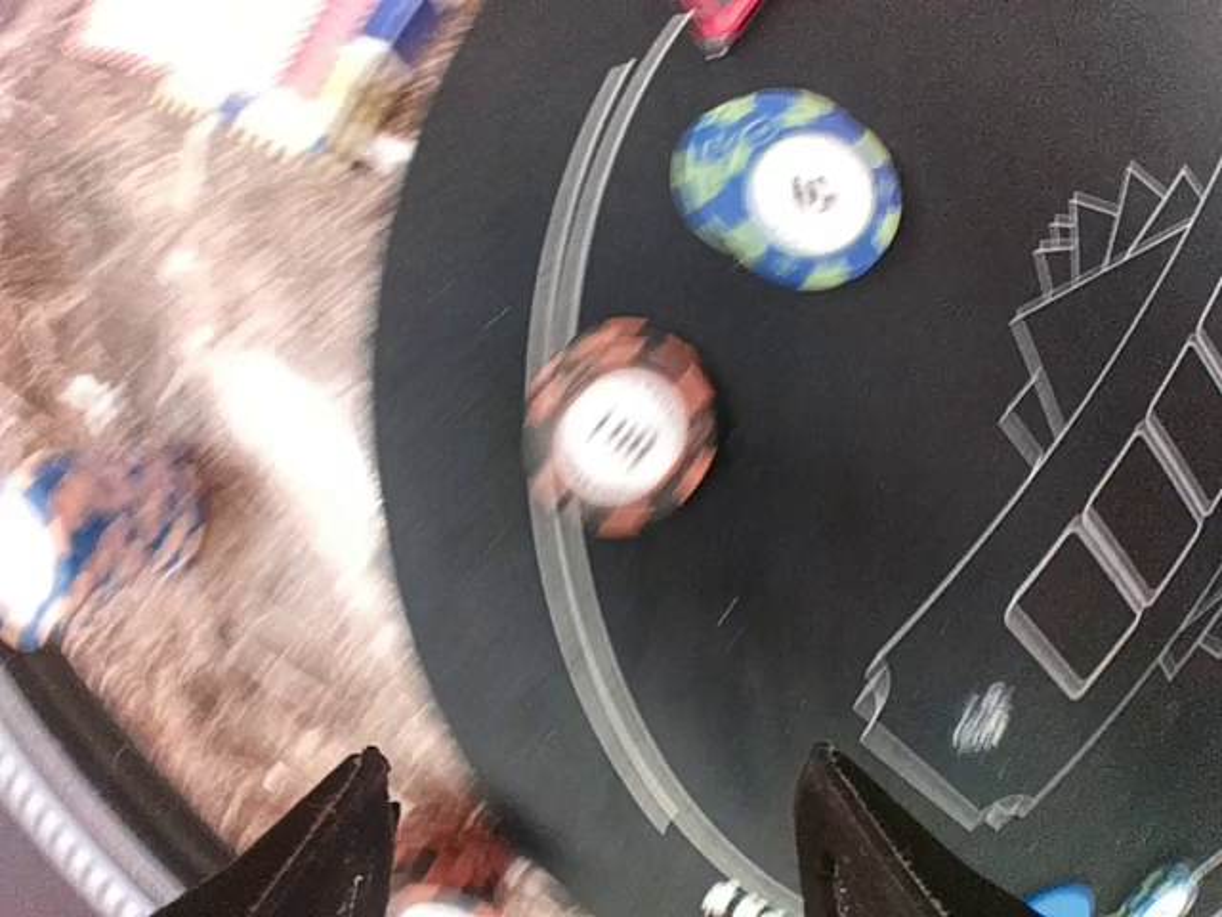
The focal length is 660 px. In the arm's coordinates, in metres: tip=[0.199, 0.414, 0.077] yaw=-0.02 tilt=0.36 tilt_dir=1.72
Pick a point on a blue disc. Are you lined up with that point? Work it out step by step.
Blue disc: pixel (783, 182)
Spot straight below the gripper: (613, 641)
Error right in the picture ≈ 0.038 m
Error up in the picture ≈ 0.107 m
Picture right, in the arm's axes = (cos(yaw), sin(yaw)) = (cos(-0.02), sin(-0.02)) = (1.000, -0.020)
Picture up, in the arm's axes = (-sin(yaw), cos(yaw)) = (0.020, 1.000)
Move = error right · picture right + error up · picture up = 0.038 · (1.000, -0.020) + 0.107 · (0.020, 1.000) = (0.040, 0.106) m
Goal = tip + move = (0.199, 0.414) + (0.040, 0.106) = (0.239, 0.520) m
Length of the move = √(0.040² + 0.106²) = 0.113 m
Lined up (within 0.02 m)? 0.113 ≥ 0.02, so no
